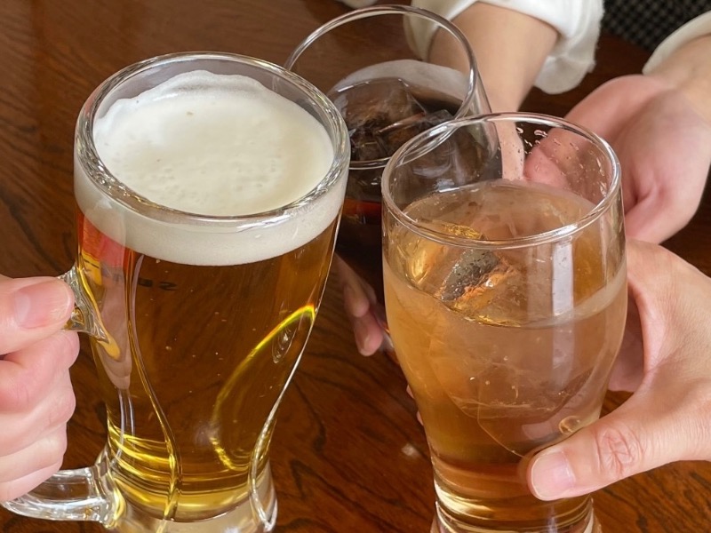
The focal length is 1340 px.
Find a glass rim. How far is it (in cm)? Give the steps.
Location: (188, 217)
Opposite edges: (76, 145), (348, 147)
Span in the image = √((348 - 76)² + (147 - 145)²) = 272 px
Actual span ≈ 8.5 cm
Depth = focal length · actual span / span in the image = 1340 · 8.5 / 272 = 41.9 cm
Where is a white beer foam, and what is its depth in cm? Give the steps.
Location: (211, 170)
Opposite edges: (75, 164), (344, 180)
Span in the image = √((344 - 75)² + (180 - 164)²) = 269 px
Actual span ≈ 8.7 cm
Depth = focal length · actual span / span in the image = 1340 · 8.7 / 269 = 43.3 cm
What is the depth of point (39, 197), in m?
0.65
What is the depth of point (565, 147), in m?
0.47
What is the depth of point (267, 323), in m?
0.44
